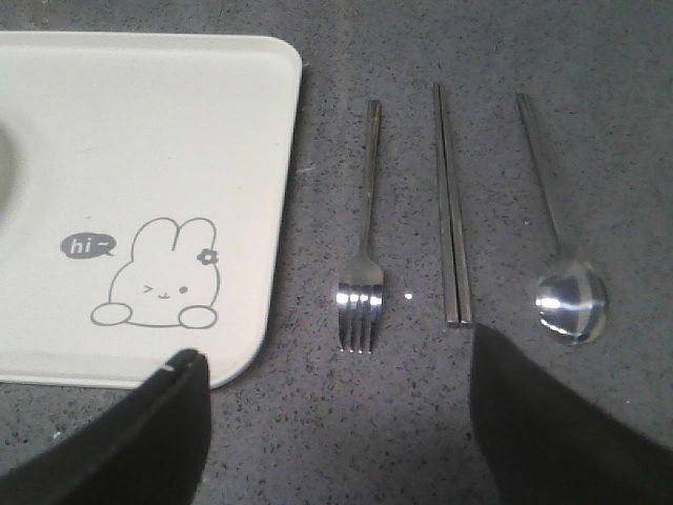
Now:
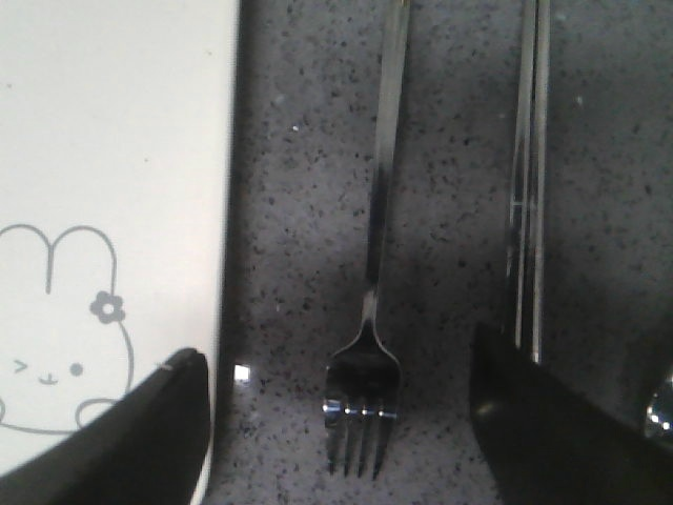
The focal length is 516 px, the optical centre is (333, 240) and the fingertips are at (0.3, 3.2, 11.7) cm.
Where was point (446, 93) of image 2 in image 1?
[400, 160]
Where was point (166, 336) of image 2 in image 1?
[241, 269]
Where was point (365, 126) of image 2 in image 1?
[358, 174]
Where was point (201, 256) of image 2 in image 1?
[265, 231]
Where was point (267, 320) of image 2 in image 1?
[302, 264]
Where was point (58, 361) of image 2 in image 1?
[172, 285]
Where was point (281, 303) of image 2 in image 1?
[311, 256]
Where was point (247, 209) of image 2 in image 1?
[293, 211]
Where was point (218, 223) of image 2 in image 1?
[277, 211]
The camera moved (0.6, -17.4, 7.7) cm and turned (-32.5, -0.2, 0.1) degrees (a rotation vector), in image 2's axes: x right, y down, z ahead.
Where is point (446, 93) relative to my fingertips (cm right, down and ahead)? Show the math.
Same point in image 1: (400, 160)
Lens distortion: small
Corrected for the turn = (400, 160) rotated by (32.5, 0.2, -0.1) degrees = (423, -214)
Shift in y = -214 − 93 = -307 px
Pixels from centre = -214 − 240 = -454 px
Depth = (focal length × move down − pixels from centre × move ahead) ÷ shift = (516 × (-17.4) − (-454) × 7.7) ÷ (-307) = (-8978.4 − (-3495.8)) ÷ (-307) = -5482.6 ÷ (-307) = 17.9 cm
Right of the camera = (x − centre x) × depth ÷ focal length = (446 − 333) × 17.9 ÷ 516 = 3.9 cm
Down from the camera = (y − centre y) × depth ÷ focal length = (93 − 240) × 17.9 ÷ 516 = -5.1 cm
Offset = (right, down, depth) − fingertips = (3.9, -5.1, 17.9) − (0.3, 3.2, 11.7) = (3.6, -8.3, 6.2) cm
If I closed now, would that point be between the fingertips? no
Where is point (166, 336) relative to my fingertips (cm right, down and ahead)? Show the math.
Same point in image 1: (241, 269)
Lens distortion: small
Corrected for the turn = (241, 269) rotated by (32.5, 0.2, -0.1) degrees = (230, -49)
Shift in y = -49 − 336 = -385 px
Pixels from centre = -49 − 240 = -289 px
Depth = (focal length × move down − pixels from centre × move ahead) ÷ shift = (516 × (-17.4) − (-289) × 7.7) ÷ (-385) = (-8978.4 − (-2225.3)) ÷ (-385) = -6753.1 ÷ (-385) = 17.5 cm
Right of the camera = (x − centre x) × depth ÷ focal length = (166 − 333) × 17.5 ÷ 516 = -5.7 cm
Down from the camera = (y − centre y) × depth ÷ focal length = (336 − 240) × 17.5 ÷ 516 = 3.3 cm
Offset = (right, down, depth) − fingertips = (-5.7, 3.3, 17.5) − (0.3, 3.2, 11.7) = (-6.0, 0.1, 5.8) cm
If I closed now, would that point be between the fingertips? no
